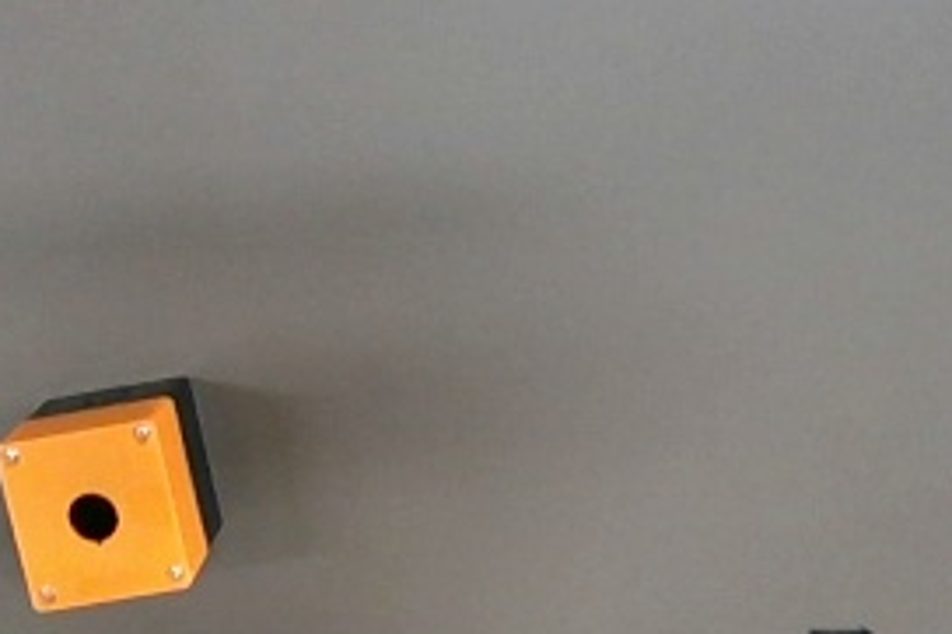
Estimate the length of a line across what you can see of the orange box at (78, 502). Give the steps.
Physical size ≈ 8.6 cm
Endpoints: (8, 516), (207, 477)
Size in pixels = √((207 - 8)² + (516 - 477)²) = 203 px
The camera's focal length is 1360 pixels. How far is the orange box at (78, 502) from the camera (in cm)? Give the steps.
Distance from the camera = focal length × physical size / size in pixels = 1360 × 8.6 / 203 = 57.6 cm
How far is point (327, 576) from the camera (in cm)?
65.2
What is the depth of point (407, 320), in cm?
63.2
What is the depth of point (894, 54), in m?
0.609
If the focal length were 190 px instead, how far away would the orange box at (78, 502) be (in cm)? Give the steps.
Distance from the camera = focal length × physical size / size in pixels = 190 × 8.6 / 203 = 8.0 cm
